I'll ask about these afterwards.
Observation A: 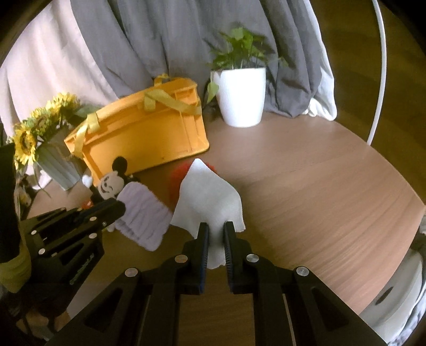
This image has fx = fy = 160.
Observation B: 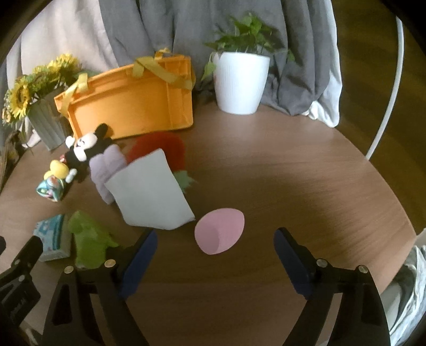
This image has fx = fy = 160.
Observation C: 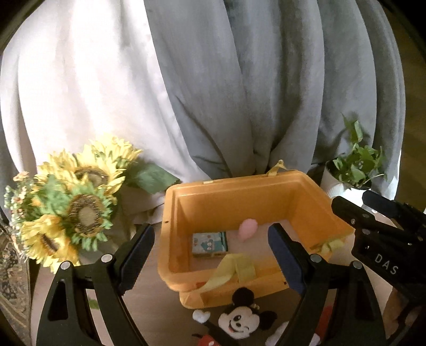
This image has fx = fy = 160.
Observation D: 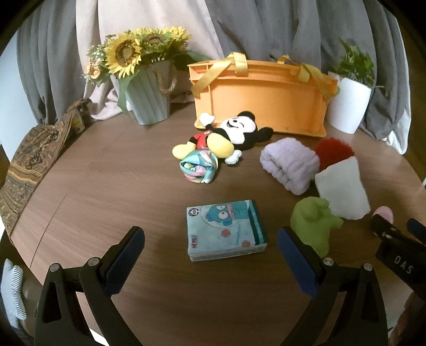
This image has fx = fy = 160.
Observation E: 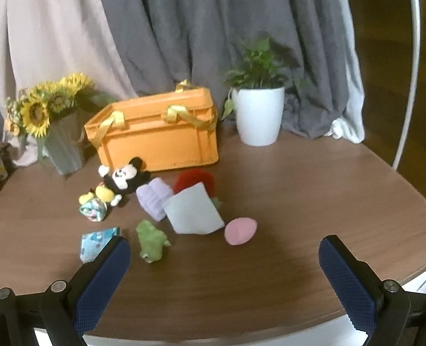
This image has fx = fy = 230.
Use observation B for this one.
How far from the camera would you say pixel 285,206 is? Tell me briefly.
Depth: 188 millimetres.
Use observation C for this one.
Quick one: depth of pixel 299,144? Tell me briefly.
314 millimetres or so.
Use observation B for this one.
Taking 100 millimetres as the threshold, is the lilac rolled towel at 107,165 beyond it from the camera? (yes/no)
Yes.
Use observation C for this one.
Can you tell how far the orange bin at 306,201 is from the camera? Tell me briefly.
Close to 294 millimetres.
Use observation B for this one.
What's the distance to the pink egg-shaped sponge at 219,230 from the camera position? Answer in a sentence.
It's roughly 140 millimetres from the lens.
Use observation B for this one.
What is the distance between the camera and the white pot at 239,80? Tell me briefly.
About 301 millimetres from the camera.
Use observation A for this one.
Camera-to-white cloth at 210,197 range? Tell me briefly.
Looks like 122 millimetres.
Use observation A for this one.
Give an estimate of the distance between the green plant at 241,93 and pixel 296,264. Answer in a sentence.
It comes to 345 millimetres.
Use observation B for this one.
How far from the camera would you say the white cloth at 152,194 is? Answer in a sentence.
The depth is 151 millimetres.
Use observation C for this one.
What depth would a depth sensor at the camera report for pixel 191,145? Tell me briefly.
Close to 387 millimetres.
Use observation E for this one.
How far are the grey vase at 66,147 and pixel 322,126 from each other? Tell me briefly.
approx 693 millimetres
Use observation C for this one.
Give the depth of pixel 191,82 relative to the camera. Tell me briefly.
255 millimetres.
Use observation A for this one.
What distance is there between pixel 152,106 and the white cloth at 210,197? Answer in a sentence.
It's about 197 millimetres.
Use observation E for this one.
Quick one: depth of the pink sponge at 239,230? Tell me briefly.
Depth: 320 millimetres.
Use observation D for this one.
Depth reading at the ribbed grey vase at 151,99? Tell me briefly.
Looks like 339 millimetres.
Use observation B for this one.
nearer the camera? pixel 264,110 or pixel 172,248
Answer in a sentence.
Pixel 172,248 sits closer.
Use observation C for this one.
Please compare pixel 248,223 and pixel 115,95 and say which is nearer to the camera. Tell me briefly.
Pixel 115,95, it seems.
